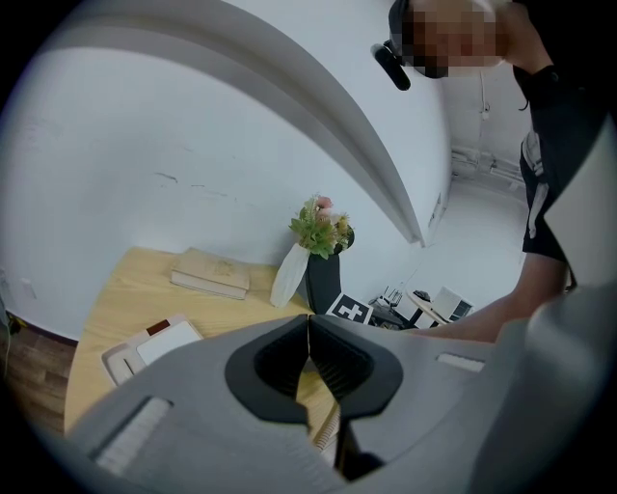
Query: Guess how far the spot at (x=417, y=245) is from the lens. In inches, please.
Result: Approx. 98.0 inches
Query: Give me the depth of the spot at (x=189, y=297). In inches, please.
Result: Approx. 12.1 inches
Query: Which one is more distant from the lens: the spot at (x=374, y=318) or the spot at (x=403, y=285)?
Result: The spot at (x=403, y=285)
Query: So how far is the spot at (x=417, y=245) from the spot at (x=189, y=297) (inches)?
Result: Approx. 129.2 inches
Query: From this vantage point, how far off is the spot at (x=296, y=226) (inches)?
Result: Approx. 15.4 inches
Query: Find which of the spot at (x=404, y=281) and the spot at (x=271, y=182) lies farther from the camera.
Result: The spot at (x=404, y=281)
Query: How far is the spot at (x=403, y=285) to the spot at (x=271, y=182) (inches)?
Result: Approx. 128.5 inches
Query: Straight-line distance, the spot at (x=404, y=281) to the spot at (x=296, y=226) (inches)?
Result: Approx. 127.0 inches
